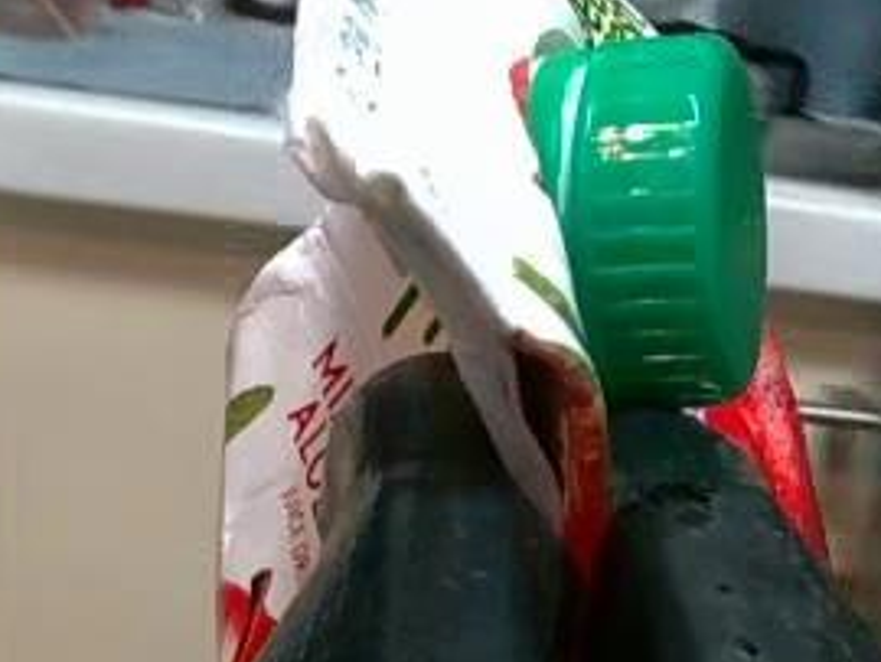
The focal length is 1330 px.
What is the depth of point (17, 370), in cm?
53.3
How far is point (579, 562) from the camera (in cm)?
7.5
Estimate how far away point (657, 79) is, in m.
0.09
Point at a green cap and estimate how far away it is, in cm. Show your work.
Location: (660, 213)
Endpoints: (624, 41), (720, 404)
Apparent size = sqrt((720 - 624)^2 + (404 - 41)^2) = 375 px
True size: about 2.6 cm
Distance from the camera = focal length * true size / apparent size = 1330 * 2.6 / 375 = 9.2 cm
